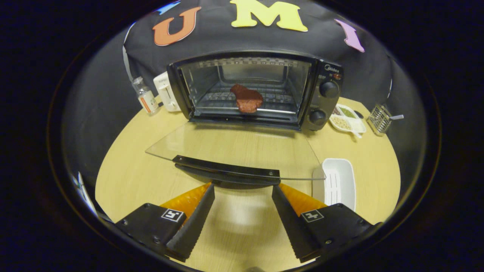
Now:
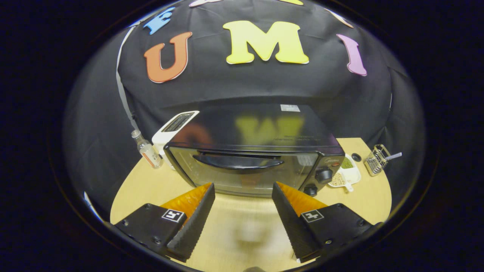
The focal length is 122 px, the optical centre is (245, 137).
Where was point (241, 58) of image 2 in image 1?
[245, 23]
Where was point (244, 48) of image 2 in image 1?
[248, 16]
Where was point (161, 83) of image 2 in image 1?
[166, 46]
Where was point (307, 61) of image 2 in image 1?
[306, 30]
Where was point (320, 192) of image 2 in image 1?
[325, 133]
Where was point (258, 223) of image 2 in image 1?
[260, 158]
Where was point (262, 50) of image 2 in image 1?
[265, 18]
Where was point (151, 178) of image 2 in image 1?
[145, 126]
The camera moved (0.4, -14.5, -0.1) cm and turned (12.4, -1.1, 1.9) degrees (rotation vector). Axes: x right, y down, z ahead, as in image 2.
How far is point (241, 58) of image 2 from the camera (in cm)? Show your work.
Same point in image 1: (245, 23)
Lens distortion: too large to triangulate
Depth by eye ≈ 41.3 cm
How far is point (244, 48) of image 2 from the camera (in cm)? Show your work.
Same point in image 1: (248, 16)
Lens distortion: too large to triangulate
Depth by eye ≈ 38.5 cm
